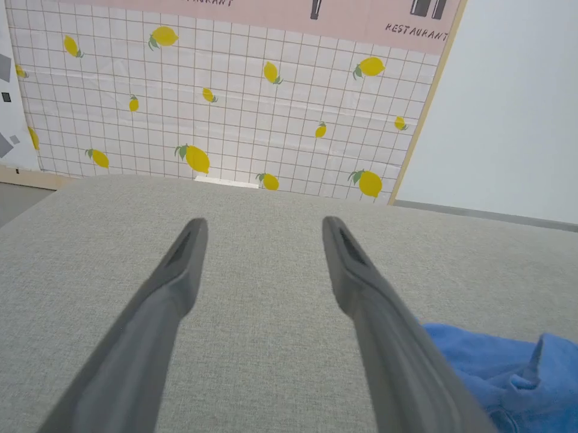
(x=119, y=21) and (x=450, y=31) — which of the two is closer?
(x=119, y=21)

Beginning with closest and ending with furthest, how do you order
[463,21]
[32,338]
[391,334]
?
[391,334] → [32,338] → [463,21]

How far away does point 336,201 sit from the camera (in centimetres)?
49.0

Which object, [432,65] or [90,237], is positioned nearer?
[90,237]

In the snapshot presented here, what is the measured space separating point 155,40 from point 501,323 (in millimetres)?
953

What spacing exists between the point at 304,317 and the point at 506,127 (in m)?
1.197

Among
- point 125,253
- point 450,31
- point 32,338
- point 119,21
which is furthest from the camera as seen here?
point 450,31

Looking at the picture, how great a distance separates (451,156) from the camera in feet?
3.761

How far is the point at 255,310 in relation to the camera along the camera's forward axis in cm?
25.5

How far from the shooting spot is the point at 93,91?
32.31 inches

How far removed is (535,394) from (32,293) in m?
0.361

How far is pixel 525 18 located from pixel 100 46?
1.282 m

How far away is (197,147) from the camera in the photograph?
93.2cm

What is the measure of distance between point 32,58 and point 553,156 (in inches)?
71.79

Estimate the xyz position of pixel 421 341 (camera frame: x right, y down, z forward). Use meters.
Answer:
(0.028, 0.026, 0.066)

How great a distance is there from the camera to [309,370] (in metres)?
0.222

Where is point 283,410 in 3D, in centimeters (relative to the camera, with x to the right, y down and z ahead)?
(-0.4, 12.9, 19.6)

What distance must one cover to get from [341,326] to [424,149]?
40.59 inches

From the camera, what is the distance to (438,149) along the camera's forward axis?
1128mm

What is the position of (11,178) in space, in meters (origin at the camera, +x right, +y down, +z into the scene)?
(-1.053, -0.142, 0.967)

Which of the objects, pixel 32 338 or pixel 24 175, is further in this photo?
pixel 24 175

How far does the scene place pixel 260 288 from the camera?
0.910 feet

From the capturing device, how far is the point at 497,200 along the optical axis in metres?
1.260
